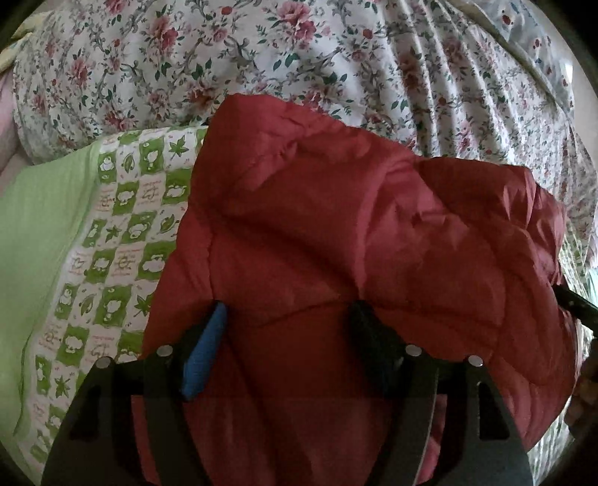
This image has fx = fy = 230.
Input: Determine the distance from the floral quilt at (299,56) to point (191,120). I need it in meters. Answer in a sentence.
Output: The floral quilt at (299,56) and point (191,120) sit about 0.149 meters from each other.
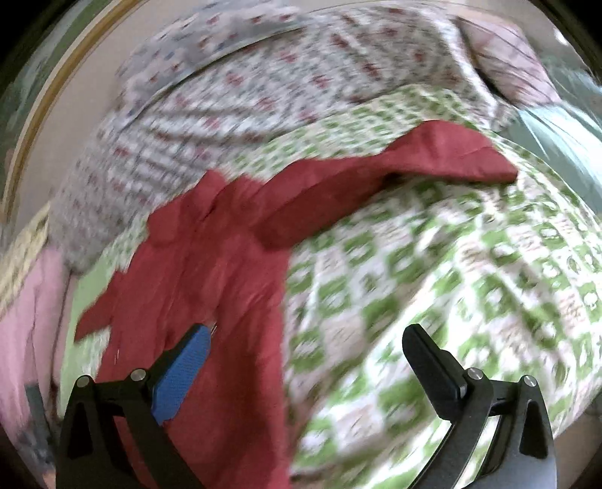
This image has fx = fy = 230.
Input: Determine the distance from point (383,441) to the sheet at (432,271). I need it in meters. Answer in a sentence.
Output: Point (383,441) and the sheet at (432,271) sit about 0.153 meters from each other.
